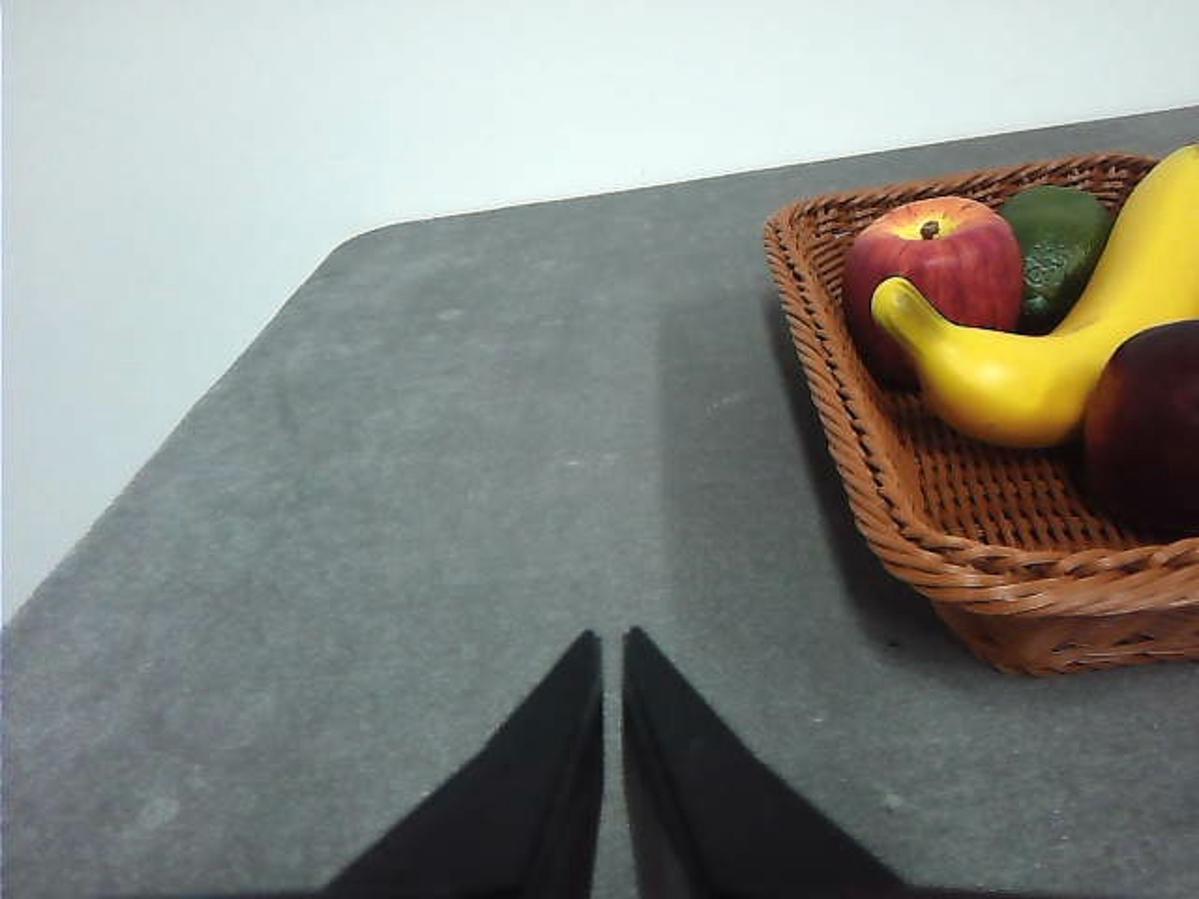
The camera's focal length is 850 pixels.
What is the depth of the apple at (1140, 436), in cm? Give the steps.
Physical size ≈ 5.9 cm
Opposite edges: (1140, 332), (1140, 525)
Size in pixels = 525 - 332 = 193 px
Distance = focal length * physical size / size in pixels = 850 * 5.9 / 193 = 26.0 cm
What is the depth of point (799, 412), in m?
0.382
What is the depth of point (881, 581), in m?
0.286
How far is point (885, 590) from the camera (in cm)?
28.3
